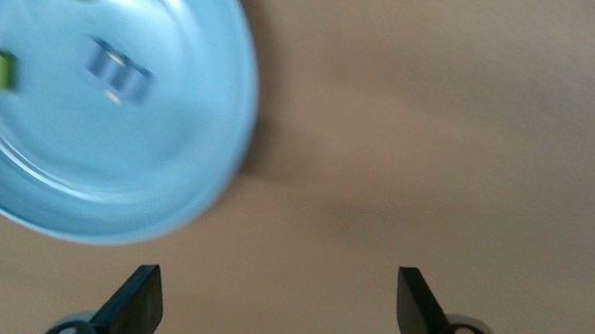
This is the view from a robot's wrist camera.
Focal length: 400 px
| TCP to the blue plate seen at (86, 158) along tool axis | 9 cm |
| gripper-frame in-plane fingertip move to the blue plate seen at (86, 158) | left 12 cm, up 4 cm |
